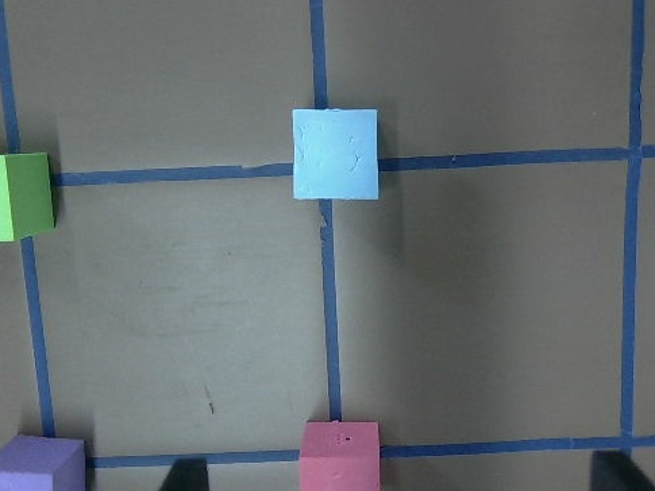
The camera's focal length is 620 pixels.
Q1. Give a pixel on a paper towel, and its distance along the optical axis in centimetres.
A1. No paper towel in this image.

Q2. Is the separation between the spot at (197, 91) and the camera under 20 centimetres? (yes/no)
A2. No.

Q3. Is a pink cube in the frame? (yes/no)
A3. Yes.

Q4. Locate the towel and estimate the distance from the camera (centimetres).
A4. Not in the image.

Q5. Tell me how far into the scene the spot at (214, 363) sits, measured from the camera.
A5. About 52.2 centimetres.

